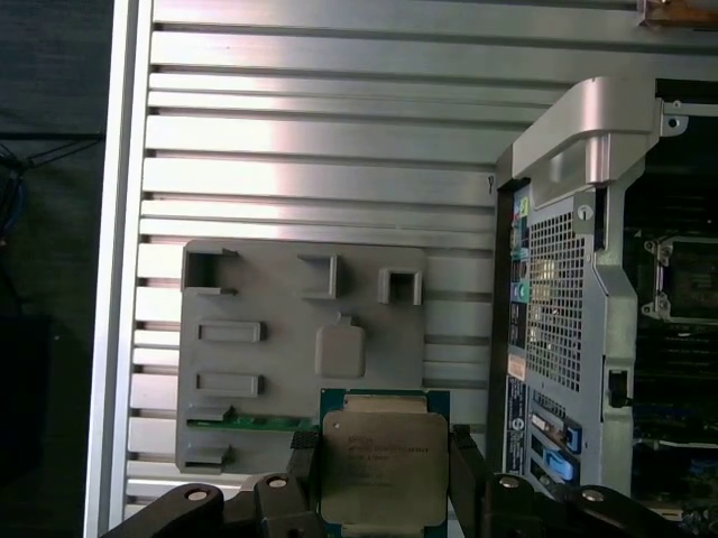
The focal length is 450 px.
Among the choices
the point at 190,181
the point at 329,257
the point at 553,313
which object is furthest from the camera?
the point at 190,181

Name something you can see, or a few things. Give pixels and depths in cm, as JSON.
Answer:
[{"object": "grey fixture", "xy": [303, 348], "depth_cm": 39.8}, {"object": "cpu", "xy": [384, 453], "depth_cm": 14.9}]

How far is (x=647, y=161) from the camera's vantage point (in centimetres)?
36.7

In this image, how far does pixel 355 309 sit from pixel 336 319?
19 mm

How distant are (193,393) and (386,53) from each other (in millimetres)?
358

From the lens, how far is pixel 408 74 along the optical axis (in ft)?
1.351

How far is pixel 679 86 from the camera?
9.29 inches

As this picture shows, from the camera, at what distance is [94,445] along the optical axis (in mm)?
404

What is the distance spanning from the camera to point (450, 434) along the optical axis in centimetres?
15.2

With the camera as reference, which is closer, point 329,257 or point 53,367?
point 329,257

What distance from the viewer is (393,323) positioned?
15.72 inches

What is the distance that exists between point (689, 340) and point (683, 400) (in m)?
0.053

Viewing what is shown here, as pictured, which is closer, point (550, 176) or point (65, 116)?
point (550, 176)

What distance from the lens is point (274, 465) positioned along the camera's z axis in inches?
15.59

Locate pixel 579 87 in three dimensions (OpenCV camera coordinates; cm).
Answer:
(12.4, -10.3, 24.5)

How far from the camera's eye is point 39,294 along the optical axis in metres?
1.263

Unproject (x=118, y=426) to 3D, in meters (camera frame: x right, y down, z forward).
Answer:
(-0.218, 0.140, 0.404)

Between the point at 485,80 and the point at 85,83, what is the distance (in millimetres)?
1325
